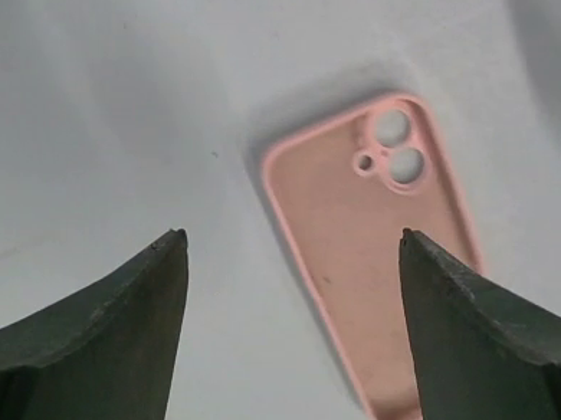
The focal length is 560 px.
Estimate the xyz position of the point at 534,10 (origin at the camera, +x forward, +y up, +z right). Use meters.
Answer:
(0.227, 0.085, 0.108)

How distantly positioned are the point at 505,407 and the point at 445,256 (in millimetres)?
49

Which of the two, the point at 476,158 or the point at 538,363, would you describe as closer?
the point at 538,363

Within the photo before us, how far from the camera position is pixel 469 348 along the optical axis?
9.0 cm

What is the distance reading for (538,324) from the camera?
8.2 cm

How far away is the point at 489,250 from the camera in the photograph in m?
0.258

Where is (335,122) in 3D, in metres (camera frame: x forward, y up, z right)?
(0.227, 0.036, 0.023)

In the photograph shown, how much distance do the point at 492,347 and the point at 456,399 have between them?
2.3 centimetres

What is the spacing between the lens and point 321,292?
0.255 m

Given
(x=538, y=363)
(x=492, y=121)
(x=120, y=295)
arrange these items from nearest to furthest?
(x=538, y=363), (x=120, y=295), (x=492, y=121)

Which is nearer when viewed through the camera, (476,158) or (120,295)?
(120,295)

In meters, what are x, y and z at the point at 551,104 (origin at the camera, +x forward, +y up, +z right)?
(0.240, 0.047, 0.120)

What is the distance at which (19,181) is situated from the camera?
0.739 feet

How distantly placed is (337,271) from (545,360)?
0.188 metres

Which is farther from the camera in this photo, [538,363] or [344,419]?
[344,419]

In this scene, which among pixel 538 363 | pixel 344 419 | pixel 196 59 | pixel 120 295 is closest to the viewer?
pixel 538 363

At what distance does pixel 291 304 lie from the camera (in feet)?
0.836

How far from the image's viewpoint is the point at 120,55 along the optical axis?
0.215m

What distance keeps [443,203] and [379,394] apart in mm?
99

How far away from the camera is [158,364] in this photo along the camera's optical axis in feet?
0.386

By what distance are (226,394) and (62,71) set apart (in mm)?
159

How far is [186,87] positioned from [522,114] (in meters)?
0.146

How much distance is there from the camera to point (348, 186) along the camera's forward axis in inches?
9.48
